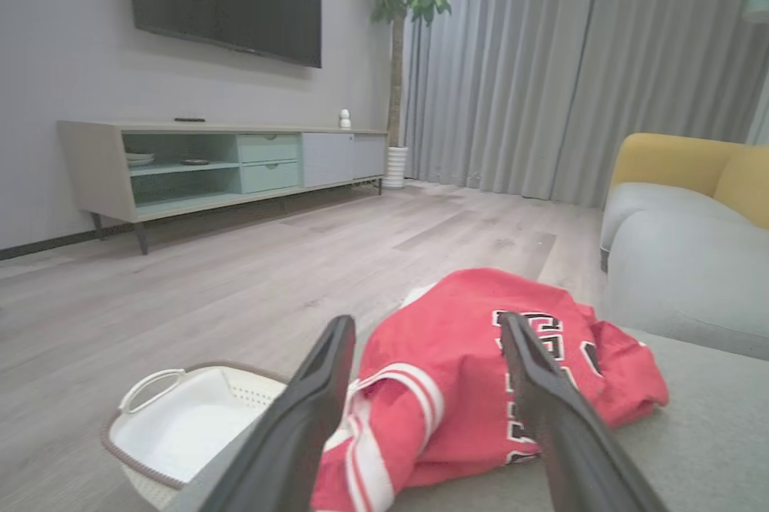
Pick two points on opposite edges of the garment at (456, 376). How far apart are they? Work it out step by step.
Actual size: about 14.8 cm
Endpoints: (422, 296), (496, 466)
Size in the image = sqrt((496 - 422)^2 + (466 - 296)^2) = 185 px
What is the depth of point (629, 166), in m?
2.621
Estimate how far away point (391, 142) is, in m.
3.434
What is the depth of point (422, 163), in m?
4.101
